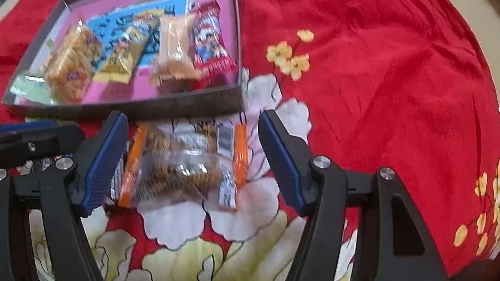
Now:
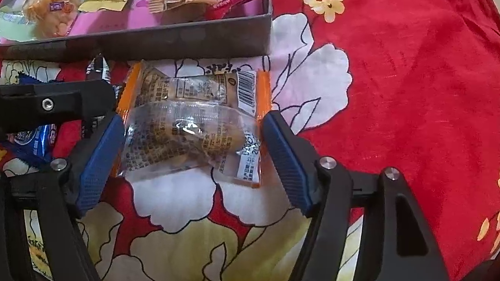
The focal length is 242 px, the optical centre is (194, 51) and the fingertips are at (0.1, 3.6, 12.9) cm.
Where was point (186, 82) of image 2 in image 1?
[178, 137]
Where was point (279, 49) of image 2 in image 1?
[253, 106]
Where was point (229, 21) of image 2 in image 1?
[208, 91]
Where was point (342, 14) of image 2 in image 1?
[307, 71]
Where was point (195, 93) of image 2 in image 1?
[184, 145]
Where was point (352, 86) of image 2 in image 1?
[311, 132]
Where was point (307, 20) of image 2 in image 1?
[276, 80]
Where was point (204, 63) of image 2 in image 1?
[194, 121]
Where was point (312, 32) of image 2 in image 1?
[281, 89]
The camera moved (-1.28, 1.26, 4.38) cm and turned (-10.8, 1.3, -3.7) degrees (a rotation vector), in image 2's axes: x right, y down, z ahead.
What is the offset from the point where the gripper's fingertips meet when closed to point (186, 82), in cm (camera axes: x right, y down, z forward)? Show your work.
Same point in image 1: (178, 137)
Lens distortion: small
Corrected for the turn = (178, 137) rotated by (10.8, -1.3, 3.7) degrees = (169, 87)
Parallax in x = 169 - 186 = -17 px
Pixels from centre = 169 - 194 = -25 px
Depth = (focal length · move right - pixels from centre · move ahead) / parallax = (242 · (-1.28) - (-25) · 4.38) / (-17) = (-309.76 - (-109.5)) / (-17) = -200.26 / (-17) = 11.8 cm
Right of the camera = (x - centre x) · depth / focal length = (186 - 194) · 11.8 / 242 = -0.4 cm
Down from the camera = (y - centre y) · depth / focal length = (82 - 51) · 11.8 / 242 = 1.5 cm
Offset = (right, down, depth) - fingertips = (-0.4, 1.5, 11.8) - (0.1, 3.6, 12.9) = (-0.5, -2.1, -1.1) cm
Between the fingers? no
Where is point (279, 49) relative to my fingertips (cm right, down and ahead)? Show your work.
Same point in image 1: (253, 106)
Lens distortion: small
Corrected for the turn = (253, 106) rotated by (10.8, -1.3, 3.7) degrees = (244, 63)
Parallax in x = 244 - 279 = -35 px
Pixels from centre = 244 - 194 = 50 px
Depth = (focal length · move right - pixels from centre · move ahead) / parallax = (242 · (-1.28) - 50 · 4.38) / (-35) = (-309.76 - 219) / (-35) = -528.76 / (-35) = 15.1 cm
Right of the camera ≈ 5.5 cm
Down from the camera ≈ -0.1 cm
Offset = (right, down, depth) - fingertips = (5.5, -0.1, 15.1) - (0.1, 3.6, 12.9) = (5.4, -3.7, 2.2) cm
Between the fingers? no
